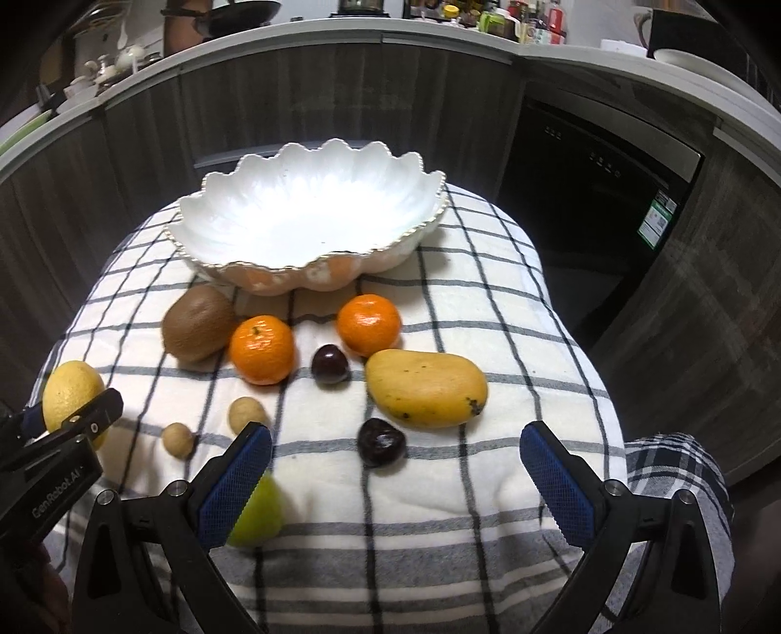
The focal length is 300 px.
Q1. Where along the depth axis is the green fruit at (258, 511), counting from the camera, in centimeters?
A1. 11cm

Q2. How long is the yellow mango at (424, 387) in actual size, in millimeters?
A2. 74mm

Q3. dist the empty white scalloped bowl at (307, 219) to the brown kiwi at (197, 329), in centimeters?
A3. 20cm

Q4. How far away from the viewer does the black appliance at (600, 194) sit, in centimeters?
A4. 41cm

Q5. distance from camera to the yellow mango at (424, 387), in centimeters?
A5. 17cm

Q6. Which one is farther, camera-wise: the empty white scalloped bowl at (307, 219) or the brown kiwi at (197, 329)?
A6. the empty white scalloped bowl

